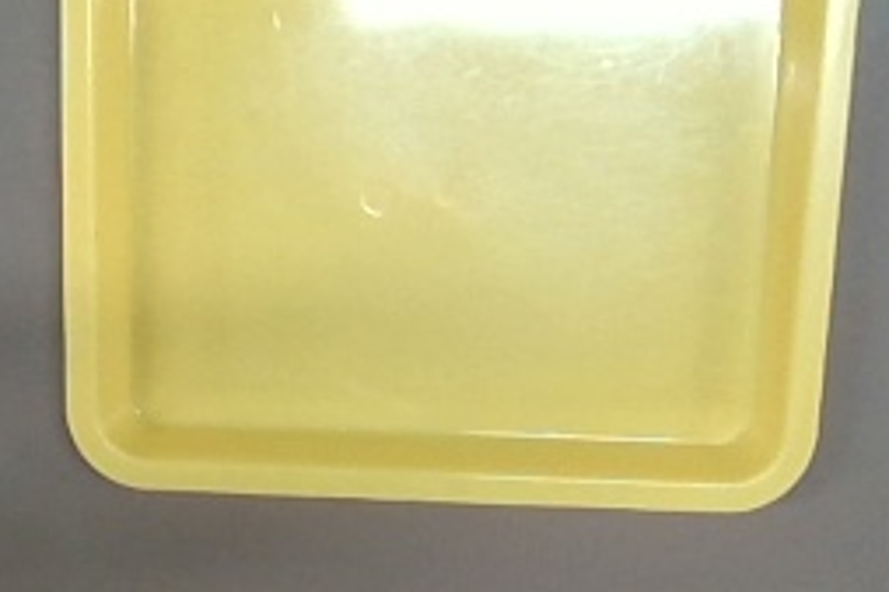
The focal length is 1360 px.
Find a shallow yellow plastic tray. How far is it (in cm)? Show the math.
Location: (456, 176)
Opposite edges: (69, 183), (838, 203)
Span in pixels = sqrt((838 - 69)**2 + (203 - 183)**2) = 769 px
Real span ~ 33.0 cm
Distance = focal length * real span / span in pixels = 1360 * 33.0 / 769 = 58.4 cm
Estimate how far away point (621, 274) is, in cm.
60.7
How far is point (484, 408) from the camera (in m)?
0.623
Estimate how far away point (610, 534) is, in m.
0.629
